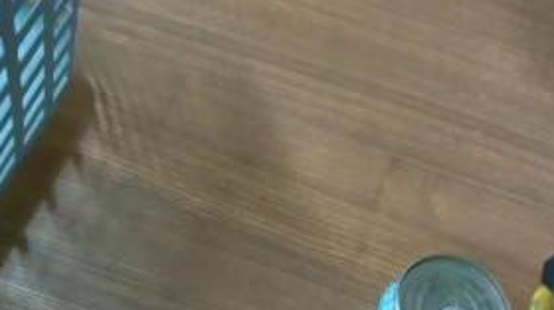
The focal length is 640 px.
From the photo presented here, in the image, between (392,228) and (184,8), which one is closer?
(392,228)

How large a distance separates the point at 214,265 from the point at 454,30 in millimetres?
298

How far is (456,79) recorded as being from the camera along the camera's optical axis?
0.545m

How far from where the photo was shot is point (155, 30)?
0.504 m

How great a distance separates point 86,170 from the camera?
17.03 inches

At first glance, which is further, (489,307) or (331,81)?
(331,81)

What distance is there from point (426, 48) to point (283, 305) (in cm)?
25.7

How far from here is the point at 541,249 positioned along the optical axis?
1.590 feet

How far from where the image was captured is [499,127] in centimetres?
53.1

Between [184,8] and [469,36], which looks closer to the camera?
[184,8]

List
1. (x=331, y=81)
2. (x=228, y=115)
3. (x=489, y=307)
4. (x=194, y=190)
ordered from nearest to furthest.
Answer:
(x=489, y=307)
(x=194, y=190)
(x=228, y=115)
(x=331, y=81)

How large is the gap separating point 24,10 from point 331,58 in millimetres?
291

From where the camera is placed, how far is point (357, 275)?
1.449 feet

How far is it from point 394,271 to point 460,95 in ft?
0.546

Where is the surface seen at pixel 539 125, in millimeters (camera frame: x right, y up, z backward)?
(203, 22, -540)

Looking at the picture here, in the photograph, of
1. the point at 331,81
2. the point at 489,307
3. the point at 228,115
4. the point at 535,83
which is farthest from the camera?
the point at 535,83

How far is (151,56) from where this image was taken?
491 mm

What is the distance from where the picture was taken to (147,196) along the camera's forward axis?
1.424 ft

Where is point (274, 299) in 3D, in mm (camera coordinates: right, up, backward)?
(-3, -95, -420)

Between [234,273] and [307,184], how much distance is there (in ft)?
0.289

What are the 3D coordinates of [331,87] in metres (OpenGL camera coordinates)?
(0.040, 0.051, -0.514)

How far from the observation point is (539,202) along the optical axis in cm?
50.4

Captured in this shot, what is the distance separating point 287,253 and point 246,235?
3.1cm
